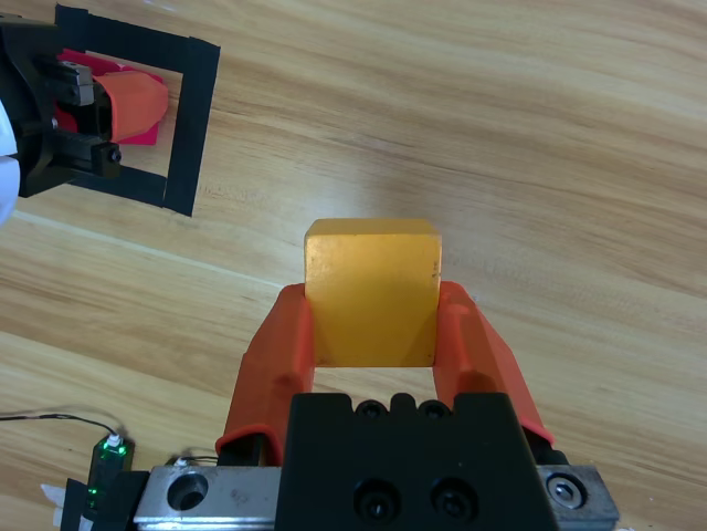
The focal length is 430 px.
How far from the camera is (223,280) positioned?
28.3cm

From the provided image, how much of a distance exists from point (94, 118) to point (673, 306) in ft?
1.064

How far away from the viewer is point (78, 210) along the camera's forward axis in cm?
28.2

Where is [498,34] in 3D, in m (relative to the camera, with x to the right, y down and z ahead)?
(0.079, -0.130, 0.232)

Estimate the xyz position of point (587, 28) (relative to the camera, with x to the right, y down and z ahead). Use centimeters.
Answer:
(12.4, -13.1, 22.7)

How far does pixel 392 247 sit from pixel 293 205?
0.152m

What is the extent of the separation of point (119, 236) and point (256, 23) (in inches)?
6.24

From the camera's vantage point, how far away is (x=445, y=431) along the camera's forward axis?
0.075 meters

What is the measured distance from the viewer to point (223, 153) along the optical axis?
0.264 metres

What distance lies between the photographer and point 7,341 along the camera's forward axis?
31.2cm

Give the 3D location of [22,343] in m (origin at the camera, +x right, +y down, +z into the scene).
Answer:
(-0.240, 0.050, 0.311)

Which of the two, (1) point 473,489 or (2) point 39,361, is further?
(2) point 39,361

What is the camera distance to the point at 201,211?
0.899ft

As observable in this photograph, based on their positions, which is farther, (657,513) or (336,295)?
(657,513)

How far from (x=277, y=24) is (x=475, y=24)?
4.32 inches

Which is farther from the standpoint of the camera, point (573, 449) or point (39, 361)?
point (39, 361)

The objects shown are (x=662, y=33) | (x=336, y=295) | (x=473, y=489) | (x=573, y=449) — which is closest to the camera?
(x=473, y=489)

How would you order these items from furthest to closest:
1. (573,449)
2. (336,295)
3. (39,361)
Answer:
(39,361)
(573,449)
(336,295)

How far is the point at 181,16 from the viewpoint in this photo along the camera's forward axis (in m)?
0.247

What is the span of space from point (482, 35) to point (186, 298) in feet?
0.786

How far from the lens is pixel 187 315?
292 mm

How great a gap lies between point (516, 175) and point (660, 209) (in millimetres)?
84

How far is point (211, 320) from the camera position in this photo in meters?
0.291
